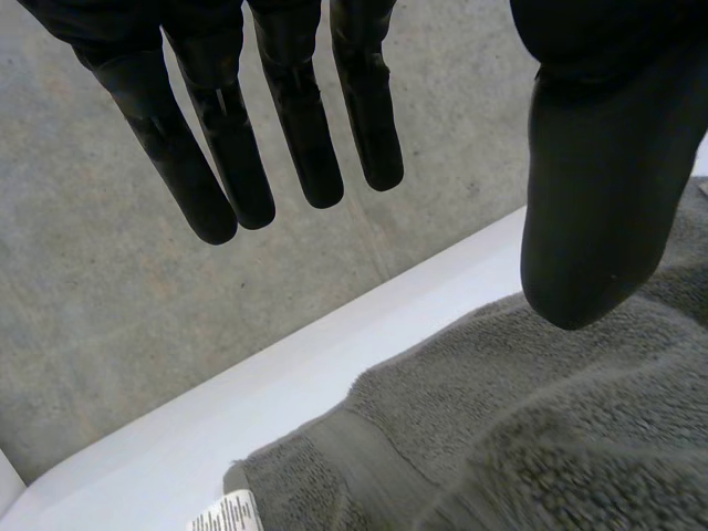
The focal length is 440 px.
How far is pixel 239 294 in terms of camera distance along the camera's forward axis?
0.637m

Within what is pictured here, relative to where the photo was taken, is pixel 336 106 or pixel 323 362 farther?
pixel 336 106

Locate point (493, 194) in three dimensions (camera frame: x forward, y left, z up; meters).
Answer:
(0.771, -0.247, 0.134)

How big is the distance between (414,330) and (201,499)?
0.255 meters

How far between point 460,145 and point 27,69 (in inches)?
24.82

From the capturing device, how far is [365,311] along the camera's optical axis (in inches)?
23.97

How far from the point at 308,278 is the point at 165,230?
0.214 metres

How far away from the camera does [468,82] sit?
74.7 centimetres

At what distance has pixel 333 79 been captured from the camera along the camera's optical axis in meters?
0.670

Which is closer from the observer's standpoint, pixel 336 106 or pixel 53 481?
pixel 53 481

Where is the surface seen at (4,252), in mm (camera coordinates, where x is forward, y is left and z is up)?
(544, 443, 21)

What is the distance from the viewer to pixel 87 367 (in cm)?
57.8

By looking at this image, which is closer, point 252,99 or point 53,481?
point 53,481

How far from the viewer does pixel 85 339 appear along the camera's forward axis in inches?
22.68

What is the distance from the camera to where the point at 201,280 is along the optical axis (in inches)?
24.40

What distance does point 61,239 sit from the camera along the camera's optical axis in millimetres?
563

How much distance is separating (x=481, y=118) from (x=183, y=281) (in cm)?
56.2
